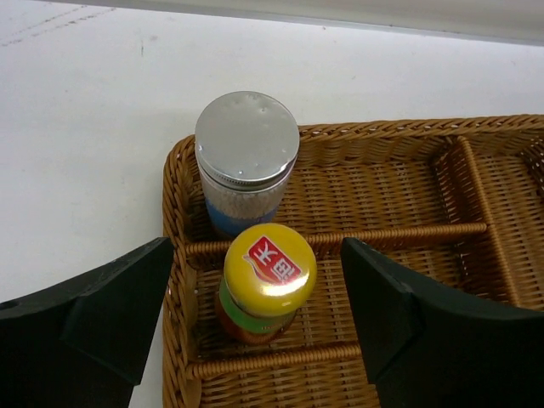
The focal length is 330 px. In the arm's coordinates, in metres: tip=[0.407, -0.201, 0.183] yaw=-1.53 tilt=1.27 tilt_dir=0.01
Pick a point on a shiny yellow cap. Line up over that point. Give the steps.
Shiny yellow cap: pixel (269, 269)
Where the gripper would land: (255, 245)
Offset right in the image ~ 0.003 m
Offset up in the image ~ -0.017 m
Image right, in the arm's axes = (cos(yaw), sin(yaw)) = (cos(-1.53), sin(-1.53)) = (0.041, -0.999)
Image up, in the arm's axes = (-sin(yaw), cos(yaw)) = (0.999, 0.041)
Move = offset right * image right + offset up * image up = 0.003 * (0.041, -0.999) + (-0.017) * (0.999, 0.041) = (-0.017, -0.004) m
New position = tip + move = (0.407, -0.201) + (-0.017, -0.004) = (0.390, -0.205) m
Distance to move = sqrt((-0.017)**2 + (-0.004)**2) = 0.017 m
Lined up before moving (within 0.02 m)? 0.017 < 0.02, so yes
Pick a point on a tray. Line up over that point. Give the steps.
Tray: pixel (387, 134)
Where the gripper would land: (255, 245)
Offset right in the image ~ 0.127 m
Offset up in the image ~ 0.137 m
Image right, in the arm's axes = (cos(yaw), sin(yaw)) = (cos(-1.53), sin(-1.53)) = (0.041, -0.999)
Image up, in the arm's axes = (-sin(yaw), cos(yaw)) = (0.999, 0.041)
Move = offset right * image right + offset up * image up = 0.127 * (0.041, -0.999) + 0.137 * (0.999, 0.041) = (0.142, -0.121) m
New position = tip + move = (0.407, -0.201) + (0.142, -0.121) = (0.549, -0.322) m
Distance to move = sqrt(0.142**2 + (-0.121)**2) = 0.187 m
Lined up before moving (within 0.02 m)? 0.187 >= 0.02, so no
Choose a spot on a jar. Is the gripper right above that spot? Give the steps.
Jar: pixel (242, 200)
Where the gripper would land: (255, 245)
Offset right in the image ~ -0.005 m
Offset up in the image ~ 0.037 m
Image right, in the arm's axes = (cos(yaw), sin(yaw)) = (cos(-1.53), sin(-1.53)) = (0.041, -0.999)
Image up, in the arm's axes = (-sin(yaw), cos(yaw)) = (0.999, 0.041)
Move = offset right * image right + offset up * image up = -0.005 * (0.041, -0.999) + 0.037 * (0.999, 0.041) = (0.037, 0.007) m
New position = tip + move = (0.407, -0.201) + (0.037, 0.007) = (0.444, -0.194) m
Distance to move = sqrt(0.037**2 + 0.007**2) = 0.038 m
Lined up (within 0.02 m)? 0.038 >= 0.02, so no
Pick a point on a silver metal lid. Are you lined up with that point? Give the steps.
Silver metal lid: pixel (246, 138)
Where the gripper would land: (255, 245)
Offset right in the image ~ -0.004 m
Offset up in the image ~ 0.062 m
Image right, in the arm's axes = (cos(yaw), sin(yaw)) = (cos(-1.53), sin(-1.53)) = (0.041, -0.999)
Image up, in the arm's axes = (-sin(yaw), cos(yaw)) = (0.999, 0.041)
Move = offset right * image right + offset up * image up = -0.004 * (0.041, -0.999) + 0.062 * (0.999, 0.041) = (0.062, 0.007) m
New position = tip + move = (0.407, -0.201) + (0.062, 0.007) = (0.469, -0.194) m
Distance to move = sqrt(0.062**2 + 0.007**2) = 0.062 m
Lined up (within 0.02 m)? 0.062 >= 0.02, so no
